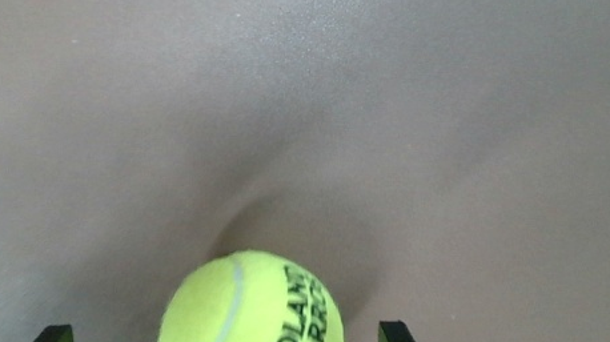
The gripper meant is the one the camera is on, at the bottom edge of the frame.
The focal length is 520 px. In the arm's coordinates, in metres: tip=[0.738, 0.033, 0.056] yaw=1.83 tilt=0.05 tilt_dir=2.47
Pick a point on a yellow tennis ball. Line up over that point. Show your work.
Yellow tennis ball: at (251, 340)
Going straight down, the gripper lands at: (227, 323)
Offset right in the image: about 0.007 m
Offset up in the image: about -0.004 m
Image right, in the arm's axes = (cos(yaw), sin(yaw)) = (cos(1.83), sin(1.83)) = (-0.256, 0.967)
Image up, in the arm's axes = (-sin(yaw), cos(yaw)) = (-0.967, -0.256)
Move = offset right * image right + offset up * image up = 0.007 * (-0.256, 0.967) + (-0.004) * (-0.967, -0.256) = (0.002, 0.008) m
Target = tip + move = (0.738, 0.033) + (0.002, 0.008) = (0.740, 0.041) m
Distance to move = sqrt(0.002^2 + 0.008^2) = 0.008 m
Already lined up (within 0.02 m)? 0.008 < 0.02, so yes
